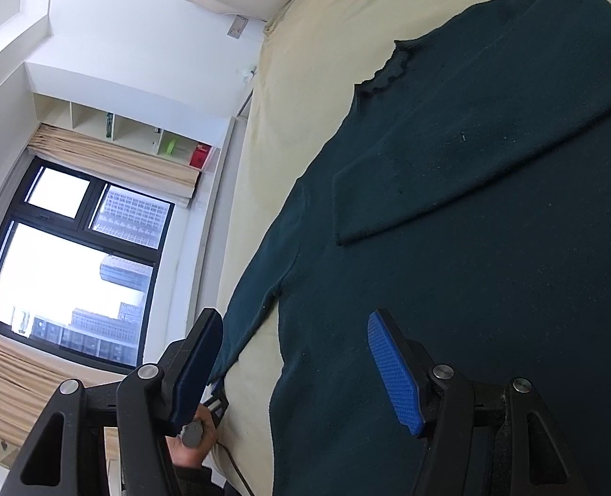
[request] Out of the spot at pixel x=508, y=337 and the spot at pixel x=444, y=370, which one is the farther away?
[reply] The spot at pixel x=508, y=337.
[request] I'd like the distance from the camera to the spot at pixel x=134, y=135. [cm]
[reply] About 196.0 centimetres.
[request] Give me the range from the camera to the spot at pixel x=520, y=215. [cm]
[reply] About 15.0 centimetres.
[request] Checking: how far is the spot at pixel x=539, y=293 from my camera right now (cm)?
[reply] About 12.9 centimetres.
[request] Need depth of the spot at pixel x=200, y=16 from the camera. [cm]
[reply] About 124.2 centimetres.
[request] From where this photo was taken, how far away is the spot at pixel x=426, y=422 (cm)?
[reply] About 6.1 centimetres.
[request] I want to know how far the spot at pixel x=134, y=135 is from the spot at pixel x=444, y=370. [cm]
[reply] About 255.6 centimetres.
